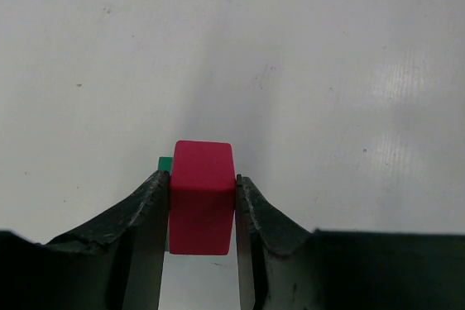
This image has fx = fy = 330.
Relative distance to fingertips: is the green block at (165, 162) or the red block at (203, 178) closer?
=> The red block.
